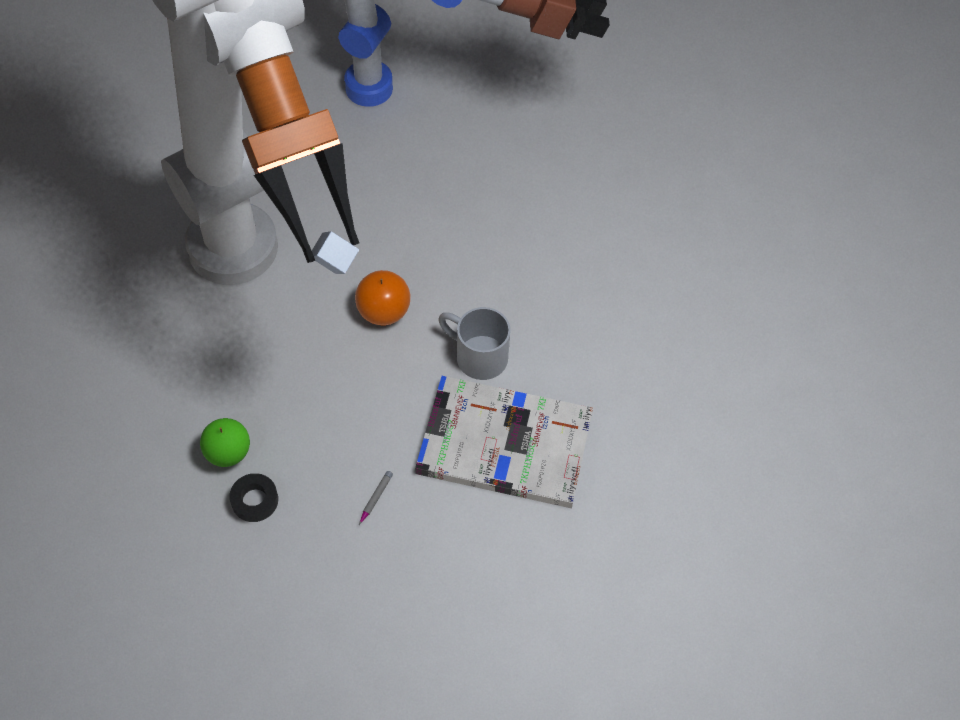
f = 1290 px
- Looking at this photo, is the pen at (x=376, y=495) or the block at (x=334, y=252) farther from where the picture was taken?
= pen
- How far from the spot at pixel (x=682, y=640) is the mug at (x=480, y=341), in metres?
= 0.50
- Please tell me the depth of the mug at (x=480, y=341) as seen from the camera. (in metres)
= 1.84
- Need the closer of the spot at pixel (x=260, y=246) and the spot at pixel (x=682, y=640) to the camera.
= spot at pixel (x=682, y=640)
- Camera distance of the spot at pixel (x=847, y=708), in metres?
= 1.58
